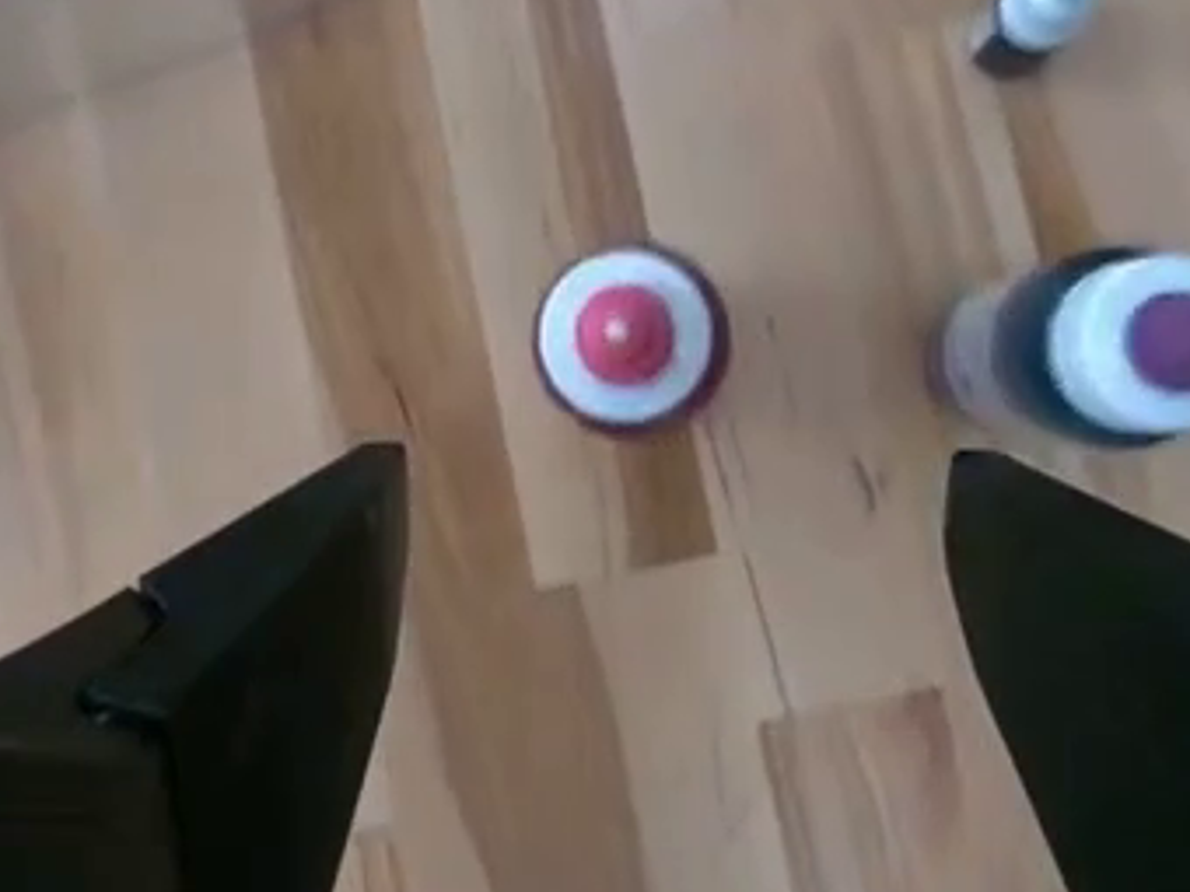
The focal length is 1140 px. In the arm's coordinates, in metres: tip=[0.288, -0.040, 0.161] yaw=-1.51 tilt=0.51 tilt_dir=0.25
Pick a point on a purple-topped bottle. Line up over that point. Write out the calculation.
Purple-topped bottle: at (1114, 344)
Where the gripper would land: (713, 495)
Error right in the image ≈ 0.061 m
Error up in the image ≈ 0.022 m
Image right, in the arm's axes = (cos(yaw), sin(yaw)) = (cos(-1.51), sin(-1.51)) = (0.061, -0.998)
Image up, in the arm's axes = (-sin(yaw), cos(yaw)) = (0.998, 0.061)
Move = error right · image right + error up · image up = 0.061 · (0.061, -0.998) + 0.022 · (0.998, 0.061) = (0.026, -0.060) m
Target = tip + move = (0.288, -0.040) + (0.026, -0.060) = (0.314, -0.100) m
Distance to move = √(0.026² + (-0.060)²) = 0.065 m
Lined up before moving (within 0.02 m)? 0.065 ≥ 0.02, so no
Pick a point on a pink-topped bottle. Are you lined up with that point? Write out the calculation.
Pink-topped bottle: at (631, 337)
Where the gripper would land: (713, 495)
Error right in the image ≈ -0.011 m
Error up in the image ≈ 0.024 m
Image right, in the arm's axes = (cos(yaw), sin(yaw)) = (cos(-1.51), sin(-1.51)) = (0.061, -0.998)
Image up, in the arm's axes = (-sin(yaw), cos(yaw)) = (0.998, 0.061)
Move = error right · image right + error up · image up = -0.011 · (0.061, -0.998) + 0.024 · (0.998, 0.061) = (0.023, 0.012) m
Target = tip + move = (0.288, -0.040) + (0.023, 0.012) = (0.311, -0.028) m
Distance to move = √(0.023² + 0.012²) = 0.026 m
Lined up (within 0.02 m)? 0.026 ≥ 0.02, so no
